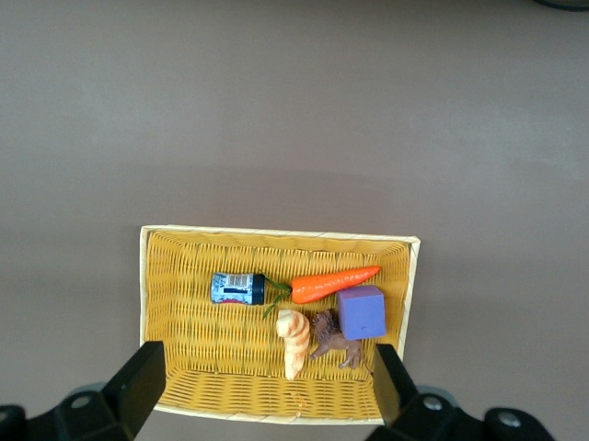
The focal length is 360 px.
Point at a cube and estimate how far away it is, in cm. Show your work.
Position in the image: (361, 303)
Endpoints: (360, 287), (363, 338)
Apparent size = √((363 - 360)² + (338 - 287)²) = 51 px
Real size ≈ 7.4 cm
Distance from the camera = focal length × real size / apparent size = 360 × 7.4 / 51 = 52.2 cm
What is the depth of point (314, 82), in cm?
52.9
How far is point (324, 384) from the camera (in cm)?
57.2
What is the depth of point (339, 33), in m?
0.52
